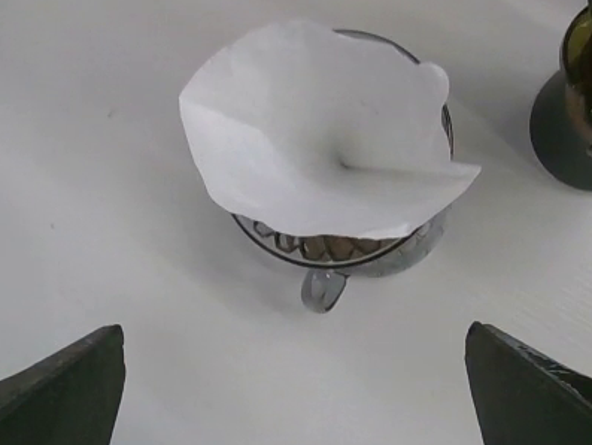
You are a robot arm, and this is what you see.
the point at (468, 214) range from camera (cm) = 41
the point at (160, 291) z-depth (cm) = 46
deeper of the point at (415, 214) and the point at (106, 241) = point at (106, 241)
